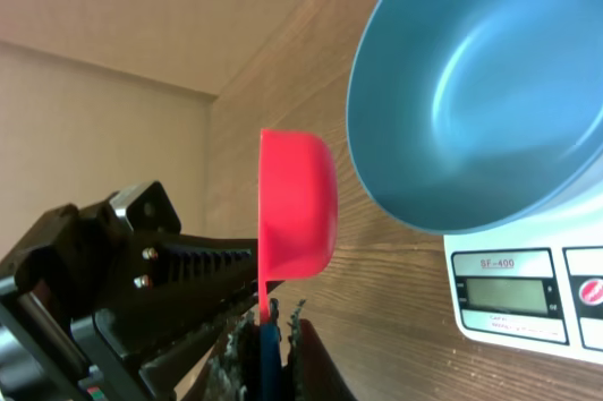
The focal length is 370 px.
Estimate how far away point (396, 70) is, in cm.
25.9
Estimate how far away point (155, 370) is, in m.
0.142
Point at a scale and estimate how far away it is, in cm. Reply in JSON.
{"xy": [549, 272], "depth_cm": 21.3}
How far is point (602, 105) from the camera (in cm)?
18.3
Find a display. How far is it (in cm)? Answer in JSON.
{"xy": [514, 295], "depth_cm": 23.1}
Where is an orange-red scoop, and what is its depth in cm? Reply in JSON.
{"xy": [297, 173], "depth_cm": 13.1}
